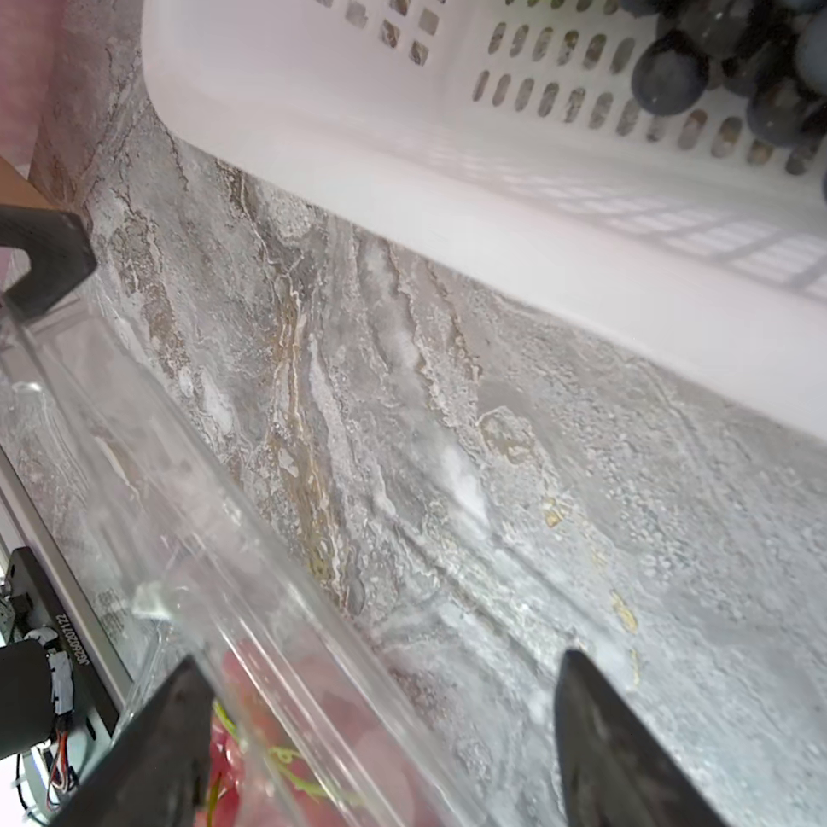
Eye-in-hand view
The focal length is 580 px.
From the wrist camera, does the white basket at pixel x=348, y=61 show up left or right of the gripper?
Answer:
left
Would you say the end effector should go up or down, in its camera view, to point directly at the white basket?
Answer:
up
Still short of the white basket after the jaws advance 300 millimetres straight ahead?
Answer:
No
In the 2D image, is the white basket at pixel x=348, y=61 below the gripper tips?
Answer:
No
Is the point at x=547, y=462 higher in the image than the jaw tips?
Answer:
Yes
